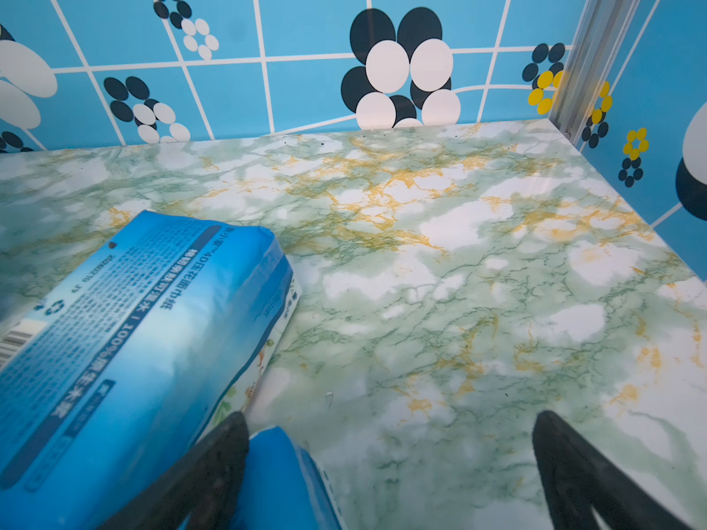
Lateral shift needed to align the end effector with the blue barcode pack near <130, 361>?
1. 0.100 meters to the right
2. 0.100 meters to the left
2
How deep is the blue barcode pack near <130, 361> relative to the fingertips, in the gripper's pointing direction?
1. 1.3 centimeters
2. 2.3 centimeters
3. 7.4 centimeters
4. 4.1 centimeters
2
